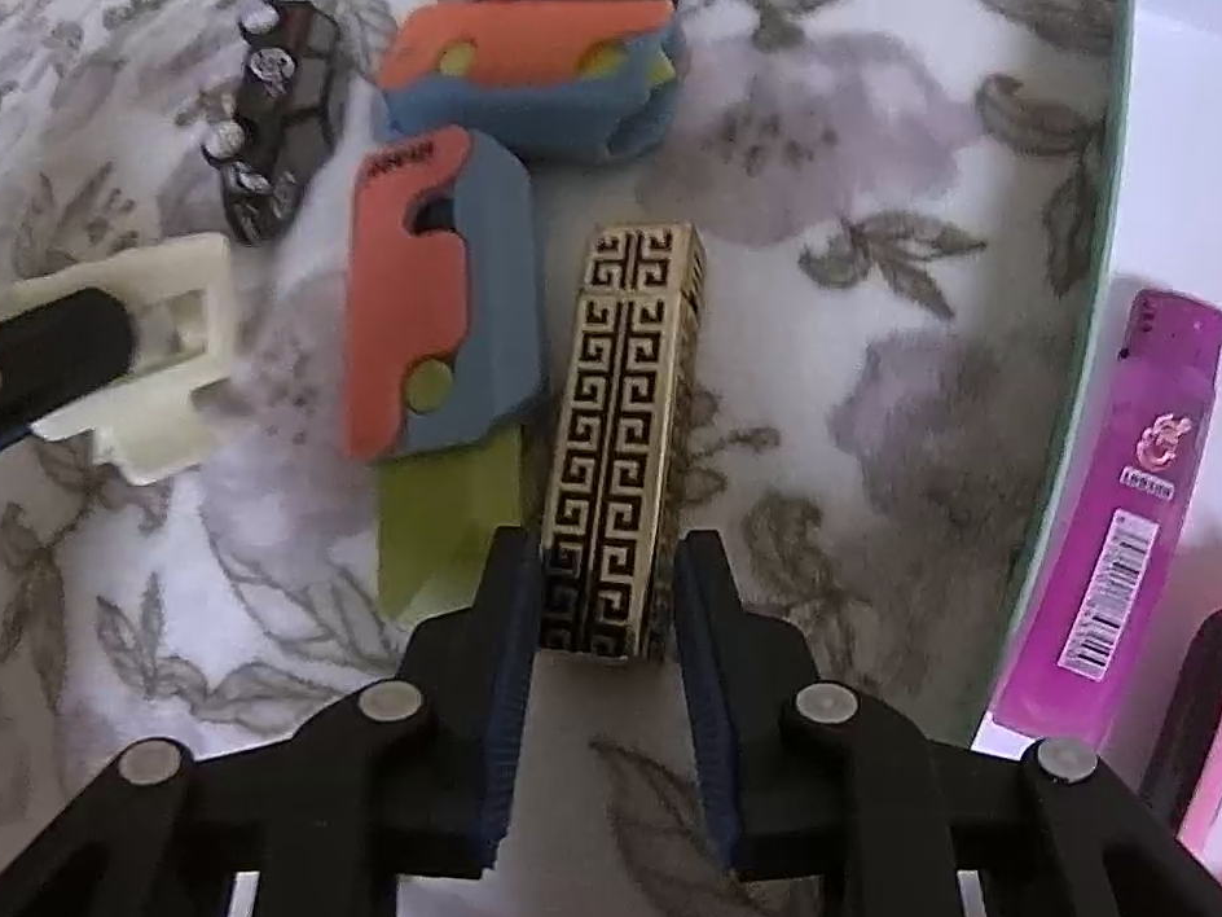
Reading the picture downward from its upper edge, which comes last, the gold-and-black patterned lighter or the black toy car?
the gold-and-black patterned lighter
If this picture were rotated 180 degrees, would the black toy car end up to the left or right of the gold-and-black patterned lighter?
right
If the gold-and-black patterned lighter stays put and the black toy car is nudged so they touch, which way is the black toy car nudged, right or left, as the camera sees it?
right
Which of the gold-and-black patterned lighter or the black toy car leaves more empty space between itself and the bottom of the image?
the black toy car
